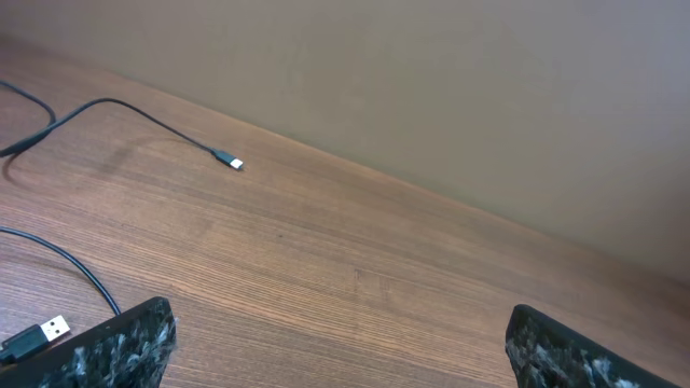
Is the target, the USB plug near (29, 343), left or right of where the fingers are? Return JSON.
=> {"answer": "left"}
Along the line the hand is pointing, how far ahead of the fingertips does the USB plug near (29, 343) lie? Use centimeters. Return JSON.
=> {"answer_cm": 7.7}
